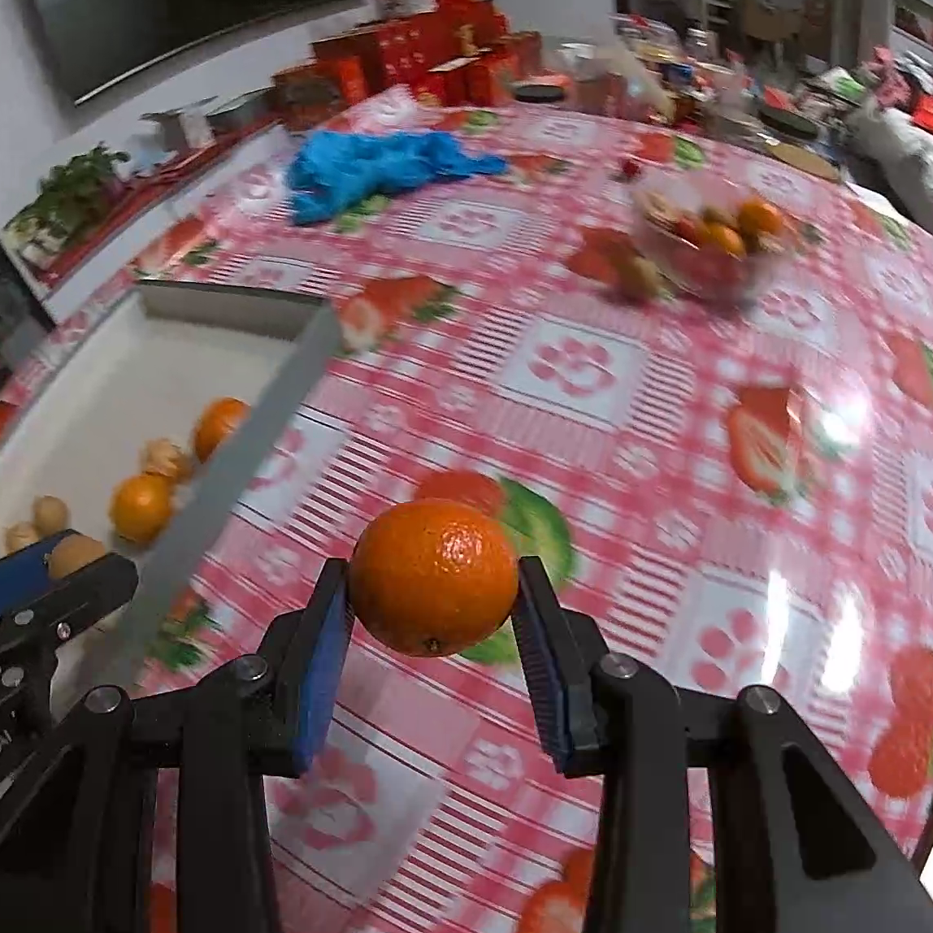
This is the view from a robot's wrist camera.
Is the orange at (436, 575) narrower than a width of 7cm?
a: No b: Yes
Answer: b
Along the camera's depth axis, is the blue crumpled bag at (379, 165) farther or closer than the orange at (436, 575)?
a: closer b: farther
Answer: b
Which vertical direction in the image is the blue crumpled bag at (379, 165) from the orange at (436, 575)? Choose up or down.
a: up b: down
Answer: a
